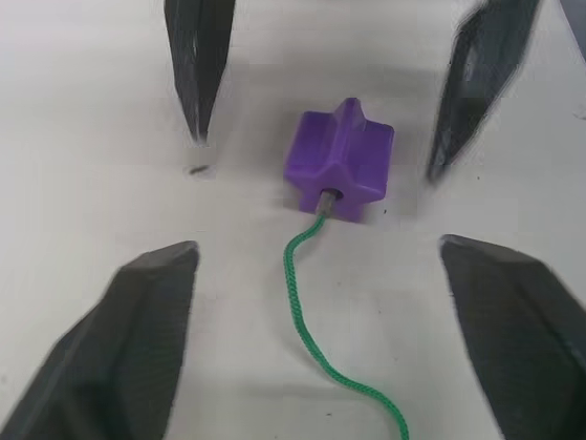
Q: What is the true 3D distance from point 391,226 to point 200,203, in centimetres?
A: I get 6.9 centimetres.
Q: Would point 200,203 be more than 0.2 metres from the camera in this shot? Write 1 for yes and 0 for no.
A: 0
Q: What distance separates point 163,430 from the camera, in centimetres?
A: It's roughly 7.6 centimetres from the lens.
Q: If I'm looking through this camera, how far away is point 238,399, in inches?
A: Around 4.5 inches.
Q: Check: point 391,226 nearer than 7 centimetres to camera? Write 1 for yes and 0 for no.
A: 0
